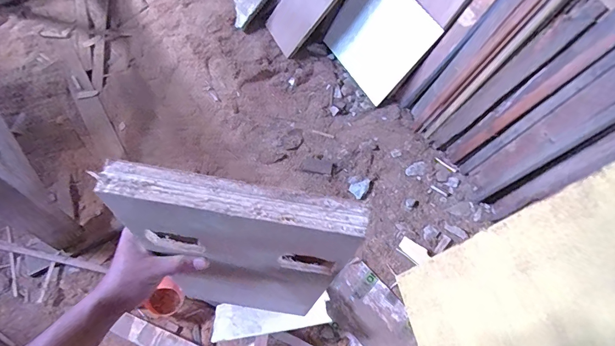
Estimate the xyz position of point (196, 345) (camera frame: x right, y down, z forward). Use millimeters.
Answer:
(-397, 616, 1295)

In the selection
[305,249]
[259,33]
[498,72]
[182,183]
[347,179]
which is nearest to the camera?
[182,183]

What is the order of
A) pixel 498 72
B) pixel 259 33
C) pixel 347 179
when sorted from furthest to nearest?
pixel 259 33, pixel 347 179, pixel 498 72

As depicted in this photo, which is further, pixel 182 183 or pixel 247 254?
pixel 247 254

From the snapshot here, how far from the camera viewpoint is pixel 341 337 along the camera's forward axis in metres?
1.371

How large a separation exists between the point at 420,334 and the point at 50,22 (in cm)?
253.4

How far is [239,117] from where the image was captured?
1837mm

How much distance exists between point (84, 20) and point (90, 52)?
0.981ft

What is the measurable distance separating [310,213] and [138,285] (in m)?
0.259

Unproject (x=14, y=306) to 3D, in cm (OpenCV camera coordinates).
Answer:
(-115.4, 52.7, 142.9)

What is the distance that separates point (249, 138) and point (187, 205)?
1.512m

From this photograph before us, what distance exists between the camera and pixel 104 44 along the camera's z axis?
6.604 feet

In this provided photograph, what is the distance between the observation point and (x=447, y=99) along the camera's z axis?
64.14 inches

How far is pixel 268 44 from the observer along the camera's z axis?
1998 millimetres

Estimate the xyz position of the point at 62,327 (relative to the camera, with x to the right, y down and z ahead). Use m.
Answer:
(-0.275, 0.173, 0.407)

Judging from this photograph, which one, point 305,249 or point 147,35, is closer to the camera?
point 305,249

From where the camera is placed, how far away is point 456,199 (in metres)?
1.600

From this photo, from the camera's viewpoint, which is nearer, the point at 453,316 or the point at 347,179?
the point at 453,316

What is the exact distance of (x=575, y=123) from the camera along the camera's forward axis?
1232mm

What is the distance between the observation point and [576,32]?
1.190 meters

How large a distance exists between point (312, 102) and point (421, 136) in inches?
22.85

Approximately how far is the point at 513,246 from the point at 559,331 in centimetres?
23.0

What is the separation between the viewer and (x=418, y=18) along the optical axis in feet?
5.717
